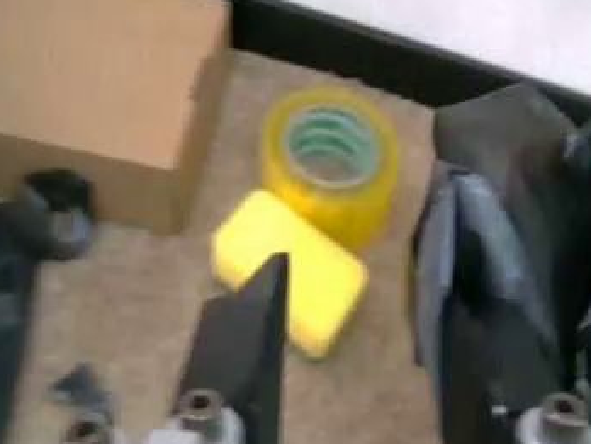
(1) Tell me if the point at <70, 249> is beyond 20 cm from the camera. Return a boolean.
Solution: true
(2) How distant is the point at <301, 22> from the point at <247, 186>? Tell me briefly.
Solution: ~13.6 cm
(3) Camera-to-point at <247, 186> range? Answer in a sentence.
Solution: That's 42.9 cm.
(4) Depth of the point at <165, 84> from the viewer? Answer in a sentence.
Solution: The depth is 39.9 cm.
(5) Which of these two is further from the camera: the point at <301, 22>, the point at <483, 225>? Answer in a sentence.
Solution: The point at <301, 22> is the more distant one.
